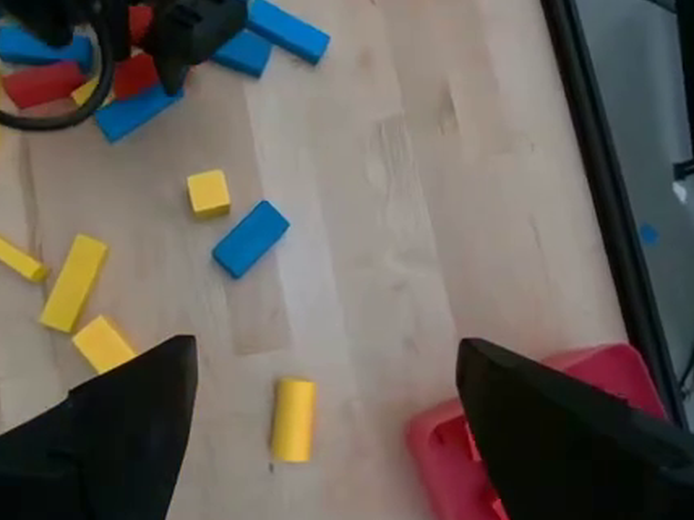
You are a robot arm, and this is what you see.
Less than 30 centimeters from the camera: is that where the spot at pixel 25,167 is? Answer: No.
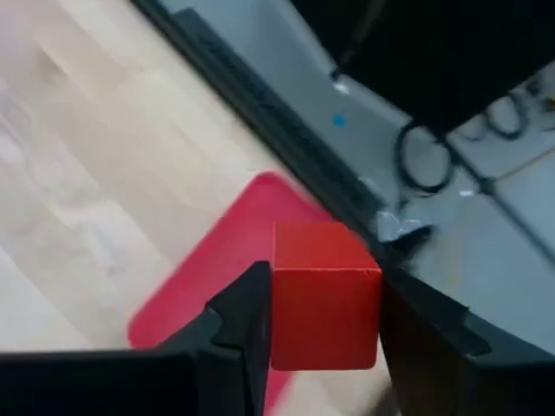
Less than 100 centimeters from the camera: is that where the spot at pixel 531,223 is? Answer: No.
